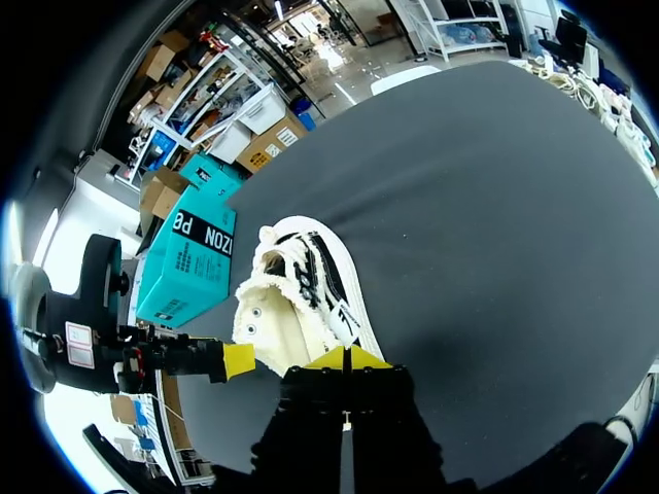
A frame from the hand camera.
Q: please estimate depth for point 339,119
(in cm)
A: 41.8 centimetres.
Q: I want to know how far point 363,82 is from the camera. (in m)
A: 2.027 metres.
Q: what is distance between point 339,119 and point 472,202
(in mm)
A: 365 millimetres.
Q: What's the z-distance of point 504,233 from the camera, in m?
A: 0.181 metres.
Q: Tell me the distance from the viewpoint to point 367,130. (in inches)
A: 13.8 inches.
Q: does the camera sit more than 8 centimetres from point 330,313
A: Yes.
